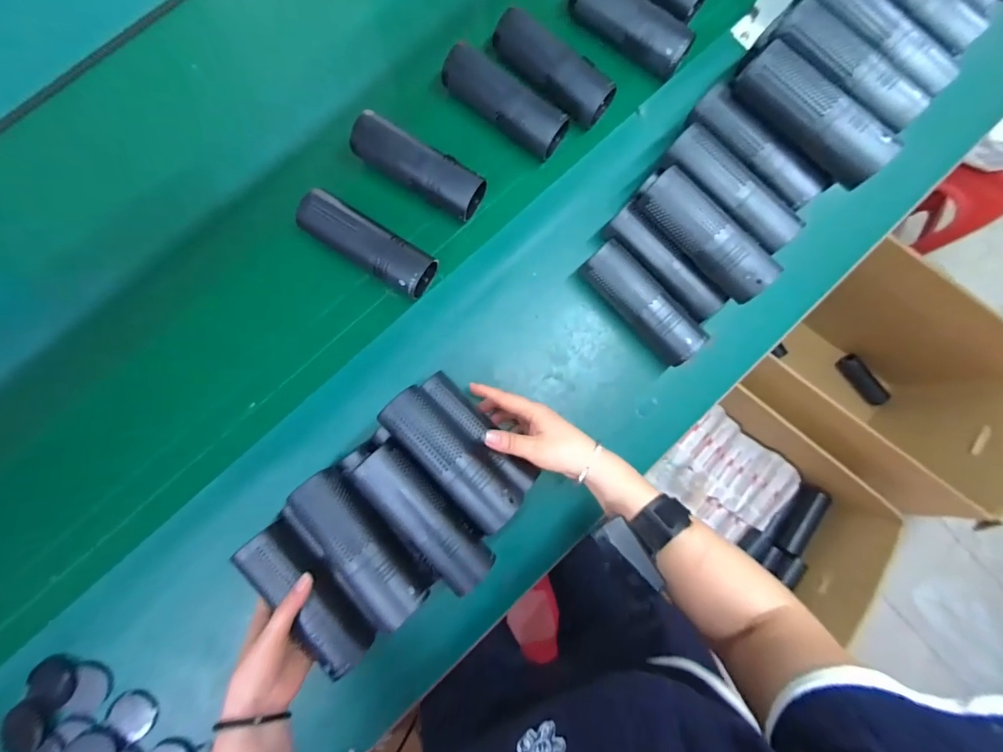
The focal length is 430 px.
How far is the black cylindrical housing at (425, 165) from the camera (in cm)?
51.7
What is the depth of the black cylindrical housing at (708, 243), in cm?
46.9
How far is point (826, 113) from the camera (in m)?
0.413
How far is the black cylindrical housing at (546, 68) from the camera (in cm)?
53.5
